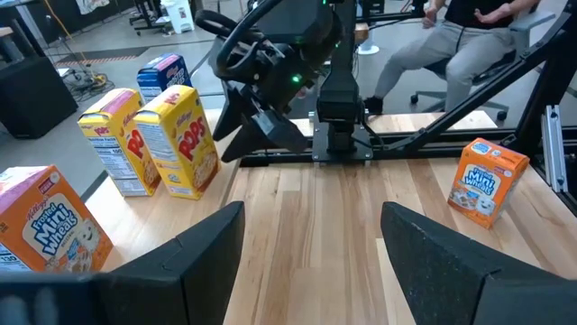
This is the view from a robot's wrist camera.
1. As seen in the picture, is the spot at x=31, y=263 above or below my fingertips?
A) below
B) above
A
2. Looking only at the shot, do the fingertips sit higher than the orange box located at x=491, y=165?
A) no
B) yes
A
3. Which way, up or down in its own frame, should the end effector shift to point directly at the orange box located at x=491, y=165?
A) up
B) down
B
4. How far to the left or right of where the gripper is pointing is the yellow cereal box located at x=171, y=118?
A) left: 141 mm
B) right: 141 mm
A
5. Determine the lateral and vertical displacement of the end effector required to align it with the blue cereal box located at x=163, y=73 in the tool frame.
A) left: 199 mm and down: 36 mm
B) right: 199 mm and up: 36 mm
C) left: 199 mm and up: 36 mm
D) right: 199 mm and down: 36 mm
C
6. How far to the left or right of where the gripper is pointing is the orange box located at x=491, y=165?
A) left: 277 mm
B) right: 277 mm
B
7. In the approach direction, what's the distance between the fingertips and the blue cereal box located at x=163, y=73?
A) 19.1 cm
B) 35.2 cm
B
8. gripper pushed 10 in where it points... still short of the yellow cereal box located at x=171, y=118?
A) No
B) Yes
A
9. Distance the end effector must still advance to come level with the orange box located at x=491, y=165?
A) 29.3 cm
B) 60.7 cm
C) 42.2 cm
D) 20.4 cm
A
